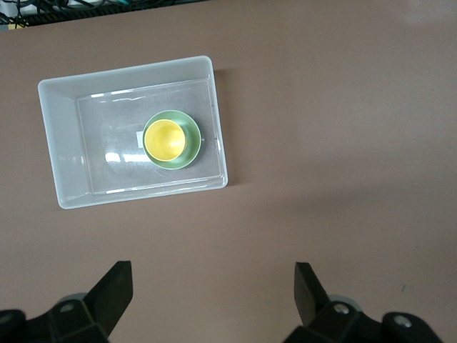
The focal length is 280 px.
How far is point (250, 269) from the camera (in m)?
0.616
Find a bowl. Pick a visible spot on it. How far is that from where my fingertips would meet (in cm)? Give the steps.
Where the fingertips would meet: pixel (213, 279), depth ≈ 16.4 cm
Bowl: pixel (191, 145), depth ≈ 55.4 cm
Ahead = object depth - fingertip depth = 55.4 - 16.4 = 39.0 cm
Right of the fingertips ≈ -6.8 cm
Down from the fingertips ≈ -12.0 cm
Distance = √(ahead² + right² + down²) = √(39.0² + (-6.8)² + (-12.0)²) = 41.4 cm
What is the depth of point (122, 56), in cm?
58.9
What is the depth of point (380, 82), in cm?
58.8
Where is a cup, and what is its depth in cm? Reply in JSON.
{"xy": [165, 139], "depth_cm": 53.9}
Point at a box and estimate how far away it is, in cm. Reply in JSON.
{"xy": [65, 143], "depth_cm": 55.2}
